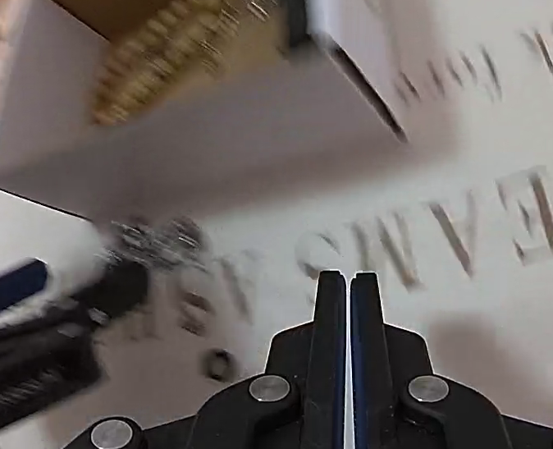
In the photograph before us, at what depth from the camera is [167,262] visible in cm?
23.3

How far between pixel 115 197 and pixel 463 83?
0.536 feet

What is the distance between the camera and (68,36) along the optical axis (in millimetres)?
263

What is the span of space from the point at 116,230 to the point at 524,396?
20.3 centimetres

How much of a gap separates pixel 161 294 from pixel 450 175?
5.44 inches

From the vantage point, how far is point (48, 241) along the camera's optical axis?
11.18 inches

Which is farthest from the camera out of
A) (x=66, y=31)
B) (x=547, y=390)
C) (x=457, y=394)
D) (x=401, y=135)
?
(x=66, y=31)

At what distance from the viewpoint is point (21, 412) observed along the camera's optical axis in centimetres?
13.6

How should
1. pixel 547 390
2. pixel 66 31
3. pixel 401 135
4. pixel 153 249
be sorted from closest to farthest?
pixel 547 390 → pixel 401 135 → pixel 153 249 → pixel 66 31

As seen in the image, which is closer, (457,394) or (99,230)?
(457,394)

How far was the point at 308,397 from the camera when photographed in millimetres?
87

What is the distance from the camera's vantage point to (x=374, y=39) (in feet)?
0.549

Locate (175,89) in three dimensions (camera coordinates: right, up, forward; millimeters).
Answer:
(-53, 68, 252)

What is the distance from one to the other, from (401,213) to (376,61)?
0.056m

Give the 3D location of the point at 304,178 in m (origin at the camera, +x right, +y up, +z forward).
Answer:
(0.011, 0.019, 0.205)

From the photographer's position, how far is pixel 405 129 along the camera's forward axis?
0.187 m

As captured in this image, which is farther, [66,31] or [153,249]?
[66,31]

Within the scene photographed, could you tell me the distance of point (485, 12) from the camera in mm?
180

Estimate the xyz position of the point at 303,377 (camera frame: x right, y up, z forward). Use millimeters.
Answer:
(5, -29, 93)

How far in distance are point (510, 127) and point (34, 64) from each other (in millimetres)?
234

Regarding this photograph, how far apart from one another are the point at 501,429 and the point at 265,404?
0.039 meters

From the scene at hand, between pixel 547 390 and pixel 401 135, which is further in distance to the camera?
pixel 401 135

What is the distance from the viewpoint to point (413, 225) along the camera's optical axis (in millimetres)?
179
